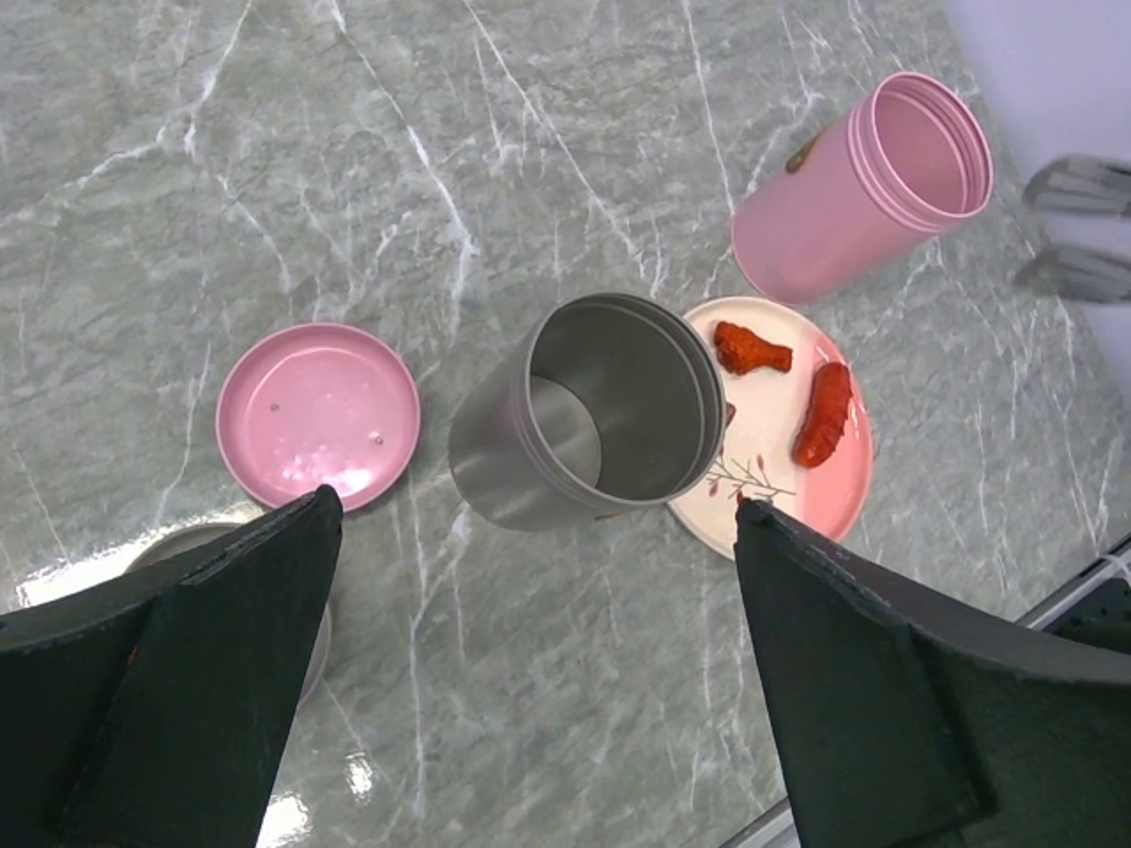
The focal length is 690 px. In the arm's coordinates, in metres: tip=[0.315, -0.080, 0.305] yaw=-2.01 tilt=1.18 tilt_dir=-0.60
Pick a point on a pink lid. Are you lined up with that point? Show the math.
Pink lid: pixel (320, 405)
Spot straight below the gripper: (377, 579)
Offset right in the image ≈ -0.042 m
Offset up in the image ≈ 0.099 m
Image right, in the arm's axes = (cos(yaw), sin(yaw)) = (cos(-2.01), sin(-2.01)) = (-0.425, -0.905)
Image up, in the arm's axes = (-sin(yaw), cos(yaw)) = (0.905, -0.425)
Move = offset right × image right + offset up × image up = -0.042 × (-0.425, -0.905) + 0.099 × (0.905, -0.425) = (0.107, -0.004) m
Target = tip + move = (0.315, -0.080) + (0.107, -0.004) = (0.422, -0.084) m
Distance to move = √(0.107² + (-0.004)²) = 0.107 m
Lined up (within 0.02 m)? 0.107 ≥ 0.02, so no
